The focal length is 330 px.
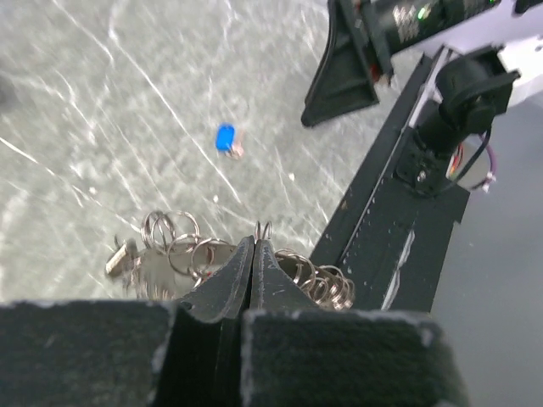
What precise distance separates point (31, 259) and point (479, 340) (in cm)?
49.9

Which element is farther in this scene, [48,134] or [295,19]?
[295,19]

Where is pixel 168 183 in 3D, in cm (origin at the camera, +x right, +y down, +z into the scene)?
(-12.5, -2.7, 40.8)

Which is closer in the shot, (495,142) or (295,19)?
(495,142)

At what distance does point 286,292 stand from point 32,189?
1.304 feet

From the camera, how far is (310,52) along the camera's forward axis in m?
0.585

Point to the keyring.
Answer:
(198, 254)

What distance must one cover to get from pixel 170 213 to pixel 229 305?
33.2 cm

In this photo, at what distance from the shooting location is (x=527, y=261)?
1.467 feet

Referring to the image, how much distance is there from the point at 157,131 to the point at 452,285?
42.7 cm

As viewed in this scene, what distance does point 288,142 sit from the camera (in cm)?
47.4

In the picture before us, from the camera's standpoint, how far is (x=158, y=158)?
0.423 meters

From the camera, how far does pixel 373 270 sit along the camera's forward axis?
1.314ft

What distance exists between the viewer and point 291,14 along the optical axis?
63.0 centimetres

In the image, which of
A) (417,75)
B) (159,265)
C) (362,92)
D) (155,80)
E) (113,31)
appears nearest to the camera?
(362,92)

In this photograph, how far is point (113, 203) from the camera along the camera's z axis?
38.2 centimetres

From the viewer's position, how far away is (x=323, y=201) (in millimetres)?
438

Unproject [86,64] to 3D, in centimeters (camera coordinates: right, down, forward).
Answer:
(-26.6, -20.4, 47.6)
